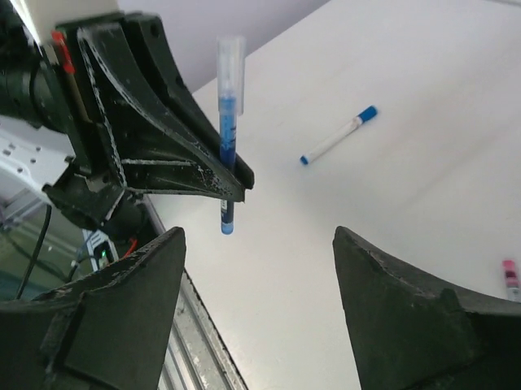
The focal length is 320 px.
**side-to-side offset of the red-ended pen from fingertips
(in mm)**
right 257

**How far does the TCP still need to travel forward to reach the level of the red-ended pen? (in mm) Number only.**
65

